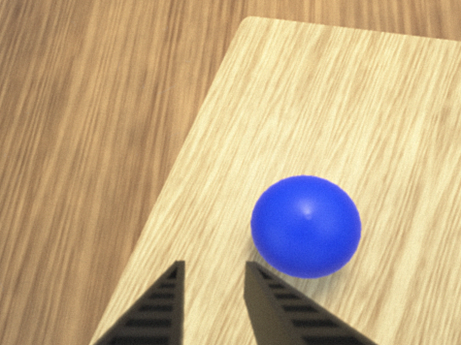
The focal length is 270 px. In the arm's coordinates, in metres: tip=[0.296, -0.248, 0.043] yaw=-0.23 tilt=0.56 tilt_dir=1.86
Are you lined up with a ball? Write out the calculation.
Ball: pixel (306, 227)
Spot straight below the gripper: (244, 273)
Error right in the image ≈ 0.038 m
Error up in the image ≈ 0.024 m
Image right, in the arm's axes = (cos(yaw), sin(yaw)) = (cos(-0.23), sin(-0.23)) = (0.974, -0.228)
Image up, in the arm's axes = (-sin(yaw), cos(yaw)) = (0.228, 0.974)
Move = error right × image right + error up × image up = 0.038 × (0.974, -0.228) + 0.024 × (0.228, 0.974) = (0.042, 0.015) m
Goal = tip + move = (0.296, -0.248) + (0.042, 0.015) = (0.338, -0.233) m
Length of the move = √(0.042² + 0.015²) = 0.045 m
Lined up (within 0.02 m)? 0.045 ≥ 0.02, so no
